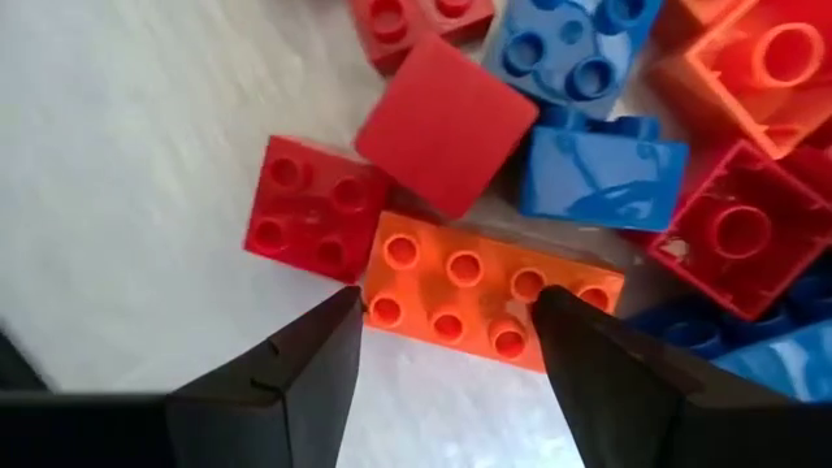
(1) what's the side-to-side gap from the fingers to the blue block at (605, 173)
I need it in centimeters. A rough figure will do. Just the number. Count right as positive.
Solution: 3
(2) I'd like to know the vertical offset, gripper frame, from my fingers' line to the blue block at (605, 173). I need it in centimeters. A rough figure will do. Just the number. Positive means down.
Solution: -4
(3) What's the spacing between the jaw tips and the orange brick at (455, 281) in centimeters? A rough figure will do. Just the number.
Solution: 1
(4) How far from the camera would you say the blue block at (605, 173) is in centimeters? A rough figure will do. Just the number.
Solution: 8
